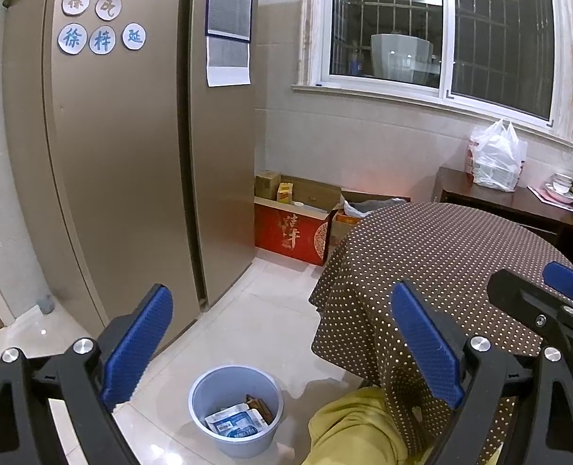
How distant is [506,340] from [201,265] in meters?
1.093

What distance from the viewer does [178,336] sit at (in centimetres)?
114.1

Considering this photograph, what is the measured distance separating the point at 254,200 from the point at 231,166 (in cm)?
40.5

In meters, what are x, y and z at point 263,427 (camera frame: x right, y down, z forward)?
(-0.061, 0.545, 0.678)

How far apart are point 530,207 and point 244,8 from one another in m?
1.447

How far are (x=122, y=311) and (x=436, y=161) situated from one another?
1.537 metres

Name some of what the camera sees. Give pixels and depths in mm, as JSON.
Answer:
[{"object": "white-and-blue wrapper", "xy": [235, 422], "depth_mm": 729}, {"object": "tall gold fridge", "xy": [129, 149], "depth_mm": 699}]

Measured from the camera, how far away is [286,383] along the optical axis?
39.22 inches

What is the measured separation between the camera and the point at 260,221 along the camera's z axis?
1671mm

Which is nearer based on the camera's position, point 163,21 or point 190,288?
point 163,21

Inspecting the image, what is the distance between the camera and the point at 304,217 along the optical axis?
154.0cm

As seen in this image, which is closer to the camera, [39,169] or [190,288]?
[39,169]

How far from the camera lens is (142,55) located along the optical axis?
2.017ft

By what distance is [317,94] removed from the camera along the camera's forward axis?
1.456 meters

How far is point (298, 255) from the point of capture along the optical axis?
5.555 ft

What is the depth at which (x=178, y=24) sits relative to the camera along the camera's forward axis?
0.692 metres

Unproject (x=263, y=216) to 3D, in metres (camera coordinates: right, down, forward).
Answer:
(-0.130, -0.092, 1.641)

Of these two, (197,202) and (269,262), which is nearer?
(197,202)
